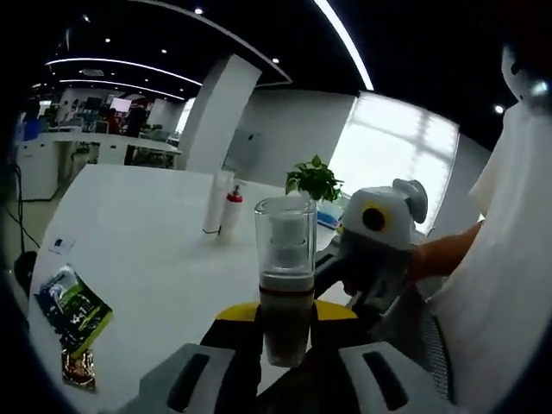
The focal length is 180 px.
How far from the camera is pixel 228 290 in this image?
1.017ft

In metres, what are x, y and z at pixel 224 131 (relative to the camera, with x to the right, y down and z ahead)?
(-0.984, -1.433, 2.647)

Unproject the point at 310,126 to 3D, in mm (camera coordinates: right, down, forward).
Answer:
(431, -1548, 2767)

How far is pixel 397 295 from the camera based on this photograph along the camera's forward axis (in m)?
0.12

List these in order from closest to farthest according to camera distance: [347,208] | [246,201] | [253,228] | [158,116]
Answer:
[347,208] < [253,228] < [246,201] < [158,116]

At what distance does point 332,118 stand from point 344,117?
0.20 metres

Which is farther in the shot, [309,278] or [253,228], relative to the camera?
[253,228]

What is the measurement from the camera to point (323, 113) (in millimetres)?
2635

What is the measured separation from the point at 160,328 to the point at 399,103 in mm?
3287

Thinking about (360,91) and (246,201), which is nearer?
(246,201)

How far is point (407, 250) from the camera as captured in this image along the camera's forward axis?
140 millimetres

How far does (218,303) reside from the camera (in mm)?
270

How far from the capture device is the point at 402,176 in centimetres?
211.2

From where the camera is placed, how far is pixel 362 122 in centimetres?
235.7

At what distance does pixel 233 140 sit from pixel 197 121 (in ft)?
4.29

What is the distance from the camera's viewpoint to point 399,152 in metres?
2.10

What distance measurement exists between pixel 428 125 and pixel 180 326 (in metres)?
3.16
